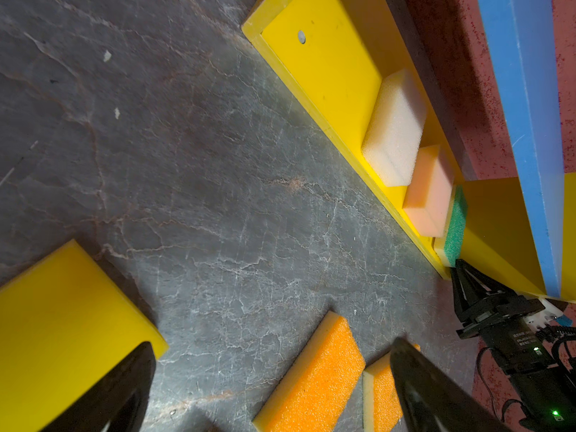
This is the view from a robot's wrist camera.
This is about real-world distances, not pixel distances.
Length of the straight line joining the point at 184,204 and the point at 313,89? -> 15.3 centimetres
Length of the straight line joining the point at 147,160 and the point at 106,125? -> 2.6 centimetres
Length of the straight line joining the point at 258,318 and the point at 194,36? -> 20.2 centimetres
Find the distance between the point at 258,318 and the camera. -> 20.0 centimetres
Work out how much farther the point at 313,89 lies from the camera than the point at 184,204 does. -> 6.6 centimetres
Please report the distance between the lens and the point at 106,125. -> 13.0 centimetres
